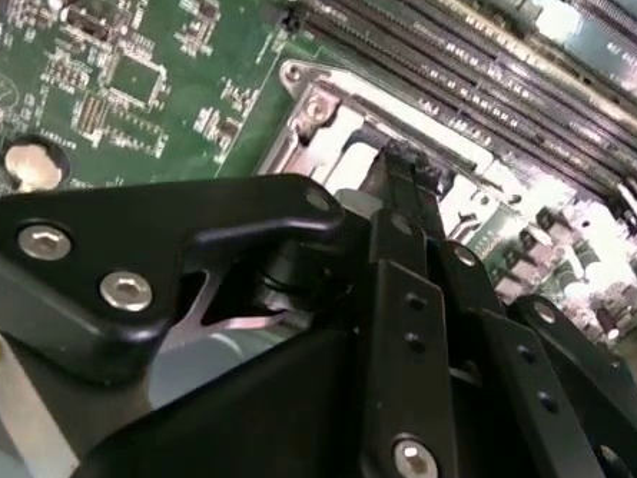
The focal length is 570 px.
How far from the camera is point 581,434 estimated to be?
7.8cm

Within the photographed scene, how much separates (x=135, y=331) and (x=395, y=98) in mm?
142

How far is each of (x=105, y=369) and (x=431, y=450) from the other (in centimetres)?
4.0

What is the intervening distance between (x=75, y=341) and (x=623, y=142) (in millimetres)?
186

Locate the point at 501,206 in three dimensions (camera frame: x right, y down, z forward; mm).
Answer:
(70, -12, 212)

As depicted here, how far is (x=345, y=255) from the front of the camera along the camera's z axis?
11.4 centimetres

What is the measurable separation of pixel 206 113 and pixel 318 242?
4.17 inches

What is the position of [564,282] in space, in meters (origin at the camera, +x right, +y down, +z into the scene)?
(0.100, 0.018, 0.226)

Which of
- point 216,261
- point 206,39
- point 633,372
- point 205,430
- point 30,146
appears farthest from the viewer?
point 633,372

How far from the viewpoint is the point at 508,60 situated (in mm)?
178

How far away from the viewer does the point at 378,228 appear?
0.115 metres

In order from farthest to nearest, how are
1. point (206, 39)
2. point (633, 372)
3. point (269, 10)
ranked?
point (633, 372) > point (206, 39) > point (269, 10)

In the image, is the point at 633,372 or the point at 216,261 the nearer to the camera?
the point at 216,261

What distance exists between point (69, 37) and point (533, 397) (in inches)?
7.05

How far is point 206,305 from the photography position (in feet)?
0.326

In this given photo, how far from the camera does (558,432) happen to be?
75 mm

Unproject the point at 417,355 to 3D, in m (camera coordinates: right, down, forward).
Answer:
(0.014, 0.016, 0.080)

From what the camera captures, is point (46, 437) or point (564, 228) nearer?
point (46, 437)

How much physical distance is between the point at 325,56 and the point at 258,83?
0.025 metres

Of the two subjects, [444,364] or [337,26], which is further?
[337,26]

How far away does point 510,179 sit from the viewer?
8.07 inches

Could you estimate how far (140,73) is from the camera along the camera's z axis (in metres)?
0.193

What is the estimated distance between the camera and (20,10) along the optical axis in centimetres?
18.4
